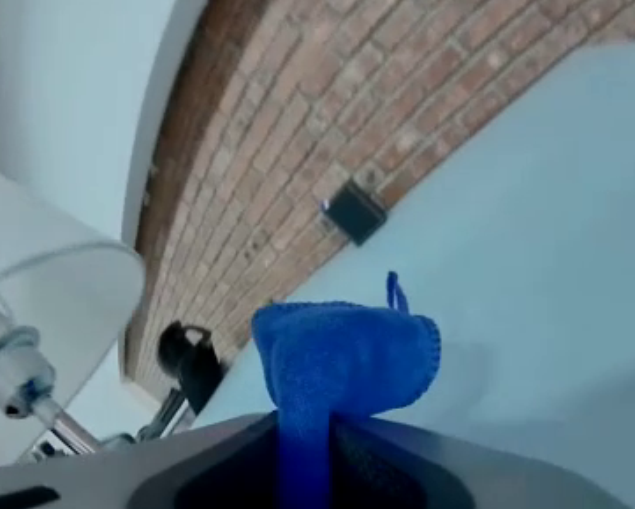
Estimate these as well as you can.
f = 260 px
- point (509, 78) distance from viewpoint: 44.0 cm
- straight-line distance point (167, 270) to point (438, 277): 126.1 cm
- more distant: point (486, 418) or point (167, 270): Point (167, 270)
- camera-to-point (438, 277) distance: 27.7 cm
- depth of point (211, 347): 97.1 cm
